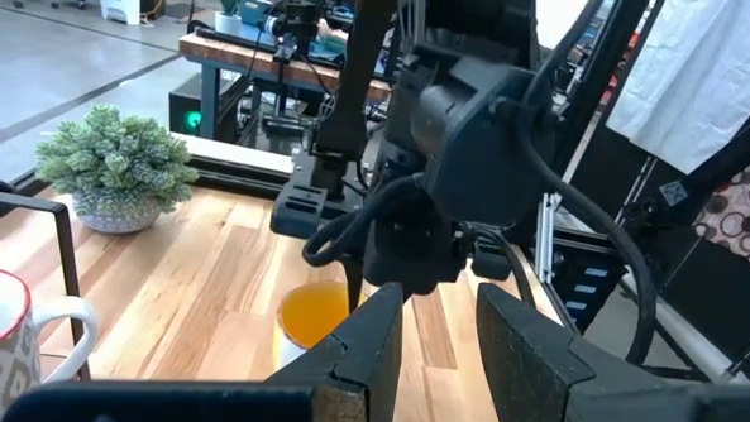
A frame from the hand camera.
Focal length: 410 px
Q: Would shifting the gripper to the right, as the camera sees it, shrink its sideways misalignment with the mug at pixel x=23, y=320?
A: no
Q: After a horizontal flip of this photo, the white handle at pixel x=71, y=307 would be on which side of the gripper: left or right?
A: right
